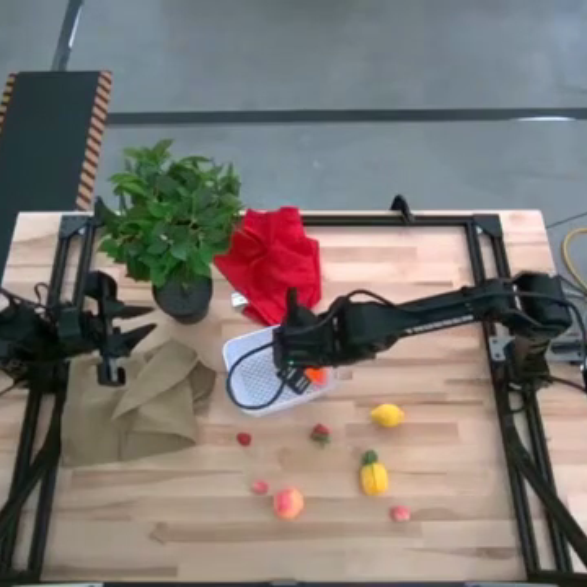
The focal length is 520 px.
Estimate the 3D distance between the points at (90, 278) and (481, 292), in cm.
58.4
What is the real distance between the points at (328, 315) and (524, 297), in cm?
27.0
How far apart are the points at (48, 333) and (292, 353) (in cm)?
38.0
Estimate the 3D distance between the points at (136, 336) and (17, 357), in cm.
19.1
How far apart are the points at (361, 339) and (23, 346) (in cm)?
50.3
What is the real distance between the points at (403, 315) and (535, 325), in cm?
16.5
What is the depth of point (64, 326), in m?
0.763
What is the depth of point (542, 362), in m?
0.875
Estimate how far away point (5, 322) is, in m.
0.778
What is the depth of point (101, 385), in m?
0.787
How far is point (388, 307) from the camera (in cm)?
72.1
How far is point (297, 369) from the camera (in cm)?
87.7
